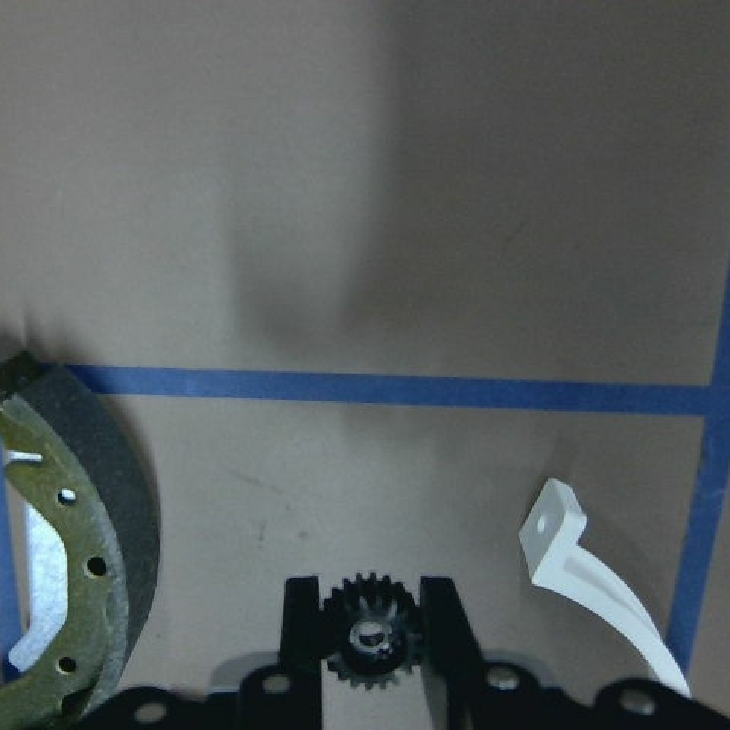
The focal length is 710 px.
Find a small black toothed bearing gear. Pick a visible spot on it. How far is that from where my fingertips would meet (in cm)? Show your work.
Where the fingertips would meet: at (369, 620), depth ≈ 16.0 cm
Small black toothed bearing gear: at (373, 616), depth ≈ 14.0 cm
Ahead = object depth - fingertip depth = 14.0 - 16.0 = -2.0 cm
Right of the fingertips ≈ -0.1 cm
Down from the fingertips ≈ -0.8 cm
Straight-line distance = √(ahead² + right² + down²) = √((-2.0)² + (-0.1)² + (-0.8)²) = 2.2 cm
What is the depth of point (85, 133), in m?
0.211
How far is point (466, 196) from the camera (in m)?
0.209
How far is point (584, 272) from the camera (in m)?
0.213
